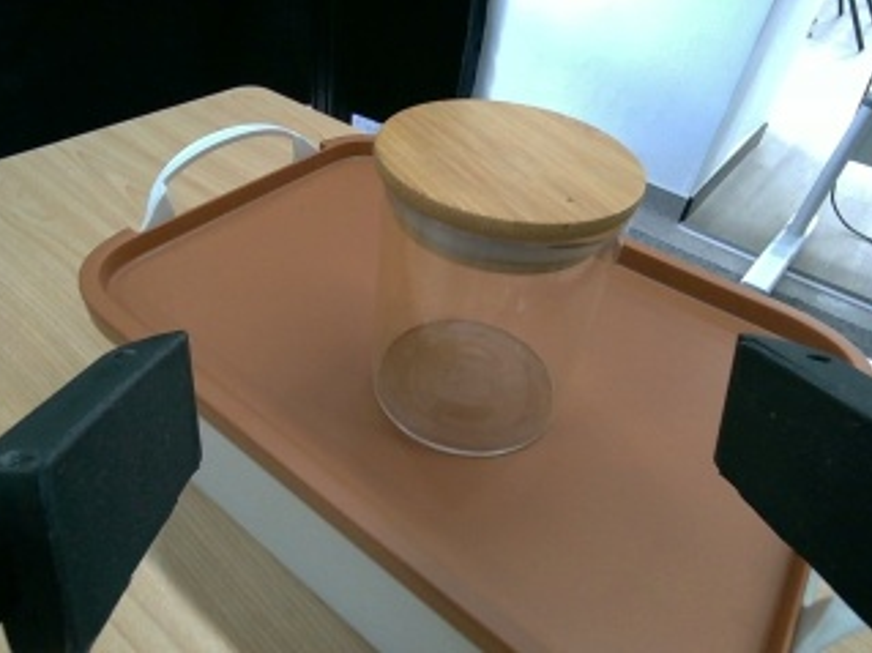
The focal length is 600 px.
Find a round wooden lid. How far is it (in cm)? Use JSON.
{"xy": [498, 168], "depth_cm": 14.0}
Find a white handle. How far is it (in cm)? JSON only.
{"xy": [225, 137], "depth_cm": 25.8}
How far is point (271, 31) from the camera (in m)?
1.325
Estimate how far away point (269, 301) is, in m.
0.224
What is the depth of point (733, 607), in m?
0.146
